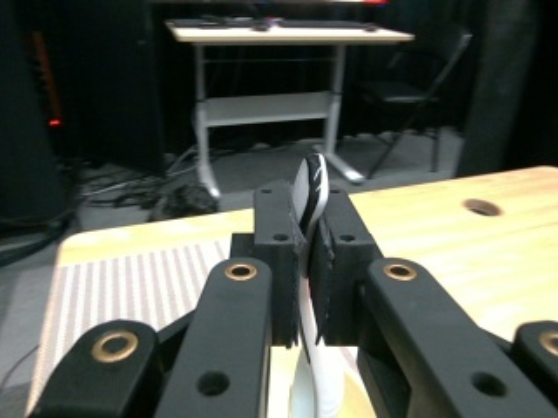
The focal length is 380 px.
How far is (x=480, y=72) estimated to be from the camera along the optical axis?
145.1 centimetres

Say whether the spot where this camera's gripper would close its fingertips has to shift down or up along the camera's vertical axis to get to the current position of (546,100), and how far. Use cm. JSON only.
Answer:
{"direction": "up", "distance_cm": 38.9}

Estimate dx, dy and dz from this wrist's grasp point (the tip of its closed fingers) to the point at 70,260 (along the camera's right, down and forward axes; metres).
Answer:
(-0.234, 0.054, 0.292)

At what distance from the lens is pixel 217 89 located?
2063mm

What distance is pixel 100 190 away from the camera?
184.6 centimetres

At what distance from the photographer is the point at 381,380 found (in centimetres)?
7.2

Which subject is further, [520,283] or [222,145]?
[222,145]

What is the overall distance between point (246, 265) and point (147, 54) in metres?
1.633

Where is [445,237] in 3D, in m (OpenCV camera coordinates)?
(0.205, 0.036, 0.473)

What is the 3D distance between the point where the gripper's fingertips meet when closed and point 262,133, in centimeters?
229.3

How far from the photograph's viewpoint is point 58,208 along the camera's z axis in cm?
147.7

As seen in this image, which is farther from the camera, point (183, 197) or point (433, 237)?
point (183, 197)

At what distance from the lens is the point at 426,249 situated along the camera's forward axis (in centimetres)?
45.0

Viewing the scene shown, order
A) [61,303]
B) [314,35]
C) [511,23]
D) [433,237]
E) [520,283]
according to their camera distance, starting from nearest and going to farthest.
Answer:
[61,303] → [520,283] → [433,237] → [511,23] → [314,35]

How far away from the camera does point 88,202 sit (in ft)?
5.714

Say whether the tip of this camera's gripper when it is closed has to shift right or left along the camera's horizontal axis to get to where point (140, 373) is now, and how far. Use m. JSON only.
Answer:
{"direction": "left", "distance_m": 0.025}

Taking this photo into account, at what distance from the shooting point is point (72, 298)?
1.165 ft

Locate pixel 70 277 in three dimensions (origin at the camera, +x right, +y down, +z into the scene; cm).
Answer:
(-21.3, 7.0, 37.8)

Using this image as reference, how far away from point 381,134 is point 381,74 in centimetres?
39.2

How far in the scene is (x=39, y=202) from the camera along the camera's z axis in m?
1.439

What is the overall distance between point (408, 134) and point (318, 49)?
912 mm

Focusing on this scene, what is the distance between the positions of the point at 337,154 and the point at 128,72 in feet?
4.106

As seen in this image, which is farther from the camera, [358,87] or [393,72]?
[393,72]

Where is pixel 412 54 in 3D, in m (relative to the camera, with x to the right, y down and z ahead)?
(0.819, -0.950, 2.346)

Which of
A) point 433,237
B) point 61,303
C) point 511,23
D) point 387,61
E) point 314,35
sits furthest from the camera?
point 387,61

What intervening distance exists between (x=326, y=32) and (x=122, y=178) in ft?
4.084

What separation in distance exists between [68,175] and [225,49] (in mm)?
1015
